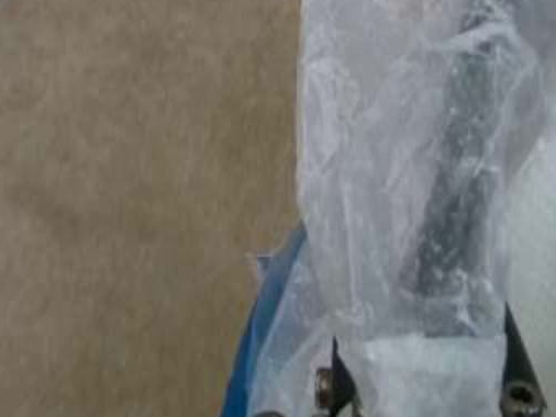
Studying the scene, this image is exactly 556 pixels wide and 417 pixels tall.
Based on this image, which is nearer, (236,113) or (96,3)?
(236,113)

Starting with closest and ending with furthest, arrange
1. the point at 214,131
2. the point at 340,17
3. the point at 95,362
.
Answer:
the point at 340,17 → the point at 95,362 → the point at 214,131

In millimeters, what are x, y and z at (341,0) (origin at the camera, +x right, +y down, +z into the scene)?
(14, -32, 113)

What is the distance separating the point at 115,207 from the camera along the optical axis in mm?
477

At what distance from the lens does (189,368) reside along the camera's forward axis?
1.352 ft

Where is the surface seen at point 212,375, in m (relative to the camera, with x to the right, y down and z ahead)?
(-0.047, 0.094, 0.408)

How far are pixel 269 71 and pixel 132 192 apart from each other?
0.16 m

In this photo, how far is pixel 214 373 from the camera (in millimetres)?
409

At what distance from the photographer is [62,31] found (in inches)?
22.41

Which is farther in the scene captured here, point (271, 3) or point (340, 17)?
point (271, 3)

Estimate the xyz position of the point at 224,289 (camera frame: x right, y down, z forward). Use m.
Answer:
(-0.040, 0.049, 0.439)

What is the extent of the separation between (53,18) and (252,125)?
0.22m

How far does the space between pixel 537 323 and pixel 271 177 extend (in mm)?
354

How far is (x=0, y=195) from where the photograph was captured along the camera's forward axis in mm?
486

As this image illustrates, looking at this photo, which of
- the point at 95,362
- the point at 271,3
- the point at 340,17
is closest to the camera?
the point at 340,17

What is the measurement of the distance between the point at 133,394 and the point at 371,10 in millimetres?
350

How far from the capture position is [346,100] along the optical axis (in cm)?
10.9

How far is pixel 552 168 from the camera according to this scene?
0.450ft

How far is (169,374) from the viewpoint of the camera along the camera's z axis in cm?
41.1

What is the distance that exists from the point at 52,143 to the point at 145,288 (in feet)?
0.47

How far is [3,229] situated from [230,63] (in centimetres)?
22.4

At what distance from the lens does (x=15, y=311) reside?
0.44 metres

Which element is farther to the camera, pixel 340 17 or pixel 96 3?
pixel 96 3
